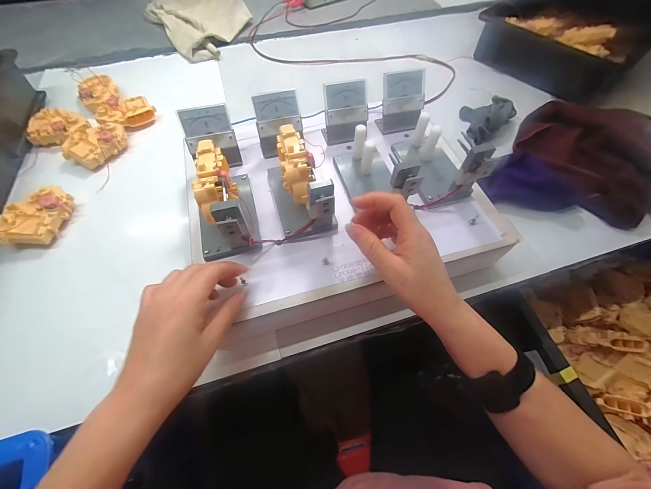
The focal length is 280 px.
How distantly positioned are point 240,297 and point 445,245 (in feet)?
0.84

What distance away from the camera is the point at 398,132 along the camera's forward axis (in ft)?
1.50

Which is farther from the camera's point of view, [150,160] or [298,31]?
[298,31]

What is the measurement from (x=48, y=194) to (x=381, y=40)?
0.79m

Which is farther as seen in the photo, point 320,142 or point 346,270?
point 320,142

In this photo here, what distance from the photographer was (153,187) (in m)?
0.53

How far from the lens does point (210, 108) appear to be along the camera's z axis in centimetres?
36.3

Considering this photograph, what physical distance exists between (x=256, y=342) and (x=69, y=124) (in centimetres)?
53.5

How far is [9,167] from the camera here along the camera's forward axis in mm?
471

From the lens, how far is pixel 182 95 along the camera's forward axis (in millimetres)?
614

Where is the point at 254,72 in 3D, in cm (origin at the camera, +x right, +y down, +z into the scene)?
(-16.9, -40.8, 66.2)

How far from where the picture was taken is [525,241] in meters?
0.43

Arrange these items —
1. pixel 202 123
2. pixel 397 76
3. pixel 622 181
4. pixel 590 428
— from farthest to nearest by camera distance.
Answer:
pixel 622 181 > pixel 397 76 > pixel 202 123 > pixel 590 428

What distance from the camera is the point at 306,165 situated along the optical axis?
0.993ft

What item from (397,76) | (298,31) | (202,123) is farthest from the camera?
(298,31)

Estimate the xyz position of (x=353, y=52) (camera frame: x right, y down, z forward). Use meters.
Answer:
(0.075, -0.507, 0.734)

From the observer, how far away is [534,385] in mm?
252

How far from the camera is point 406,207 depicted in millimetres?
265

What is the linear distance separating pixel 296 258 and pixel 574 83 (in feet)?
2.43

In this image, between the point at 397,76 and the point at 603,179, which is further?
the point at 603,179

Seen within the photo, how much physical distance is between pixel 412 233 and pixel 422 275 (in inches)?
1.60

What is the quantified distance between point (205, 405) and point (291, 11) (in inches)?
40.46

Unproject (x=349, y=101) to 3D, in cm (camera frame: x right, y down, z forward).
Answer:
(3.5, -21.1, 41.1)
